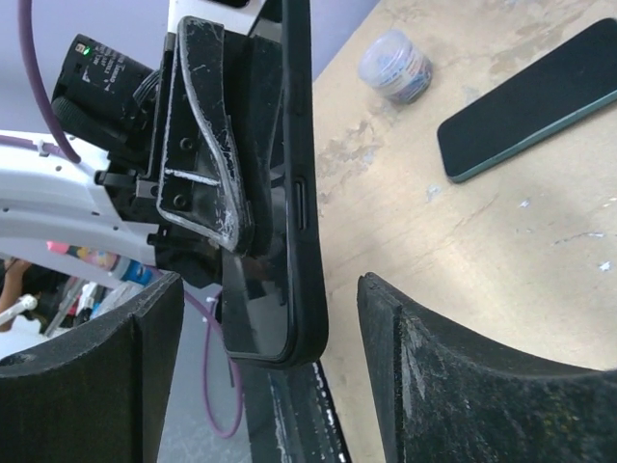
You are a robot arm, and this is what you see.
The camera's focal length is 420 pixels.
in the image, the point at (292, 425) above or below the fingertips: below
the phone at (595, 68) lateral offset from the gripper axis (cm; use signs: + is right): 23
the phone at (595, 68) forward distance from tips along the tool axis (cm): 20
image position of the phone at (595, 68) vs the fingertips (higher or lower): higher
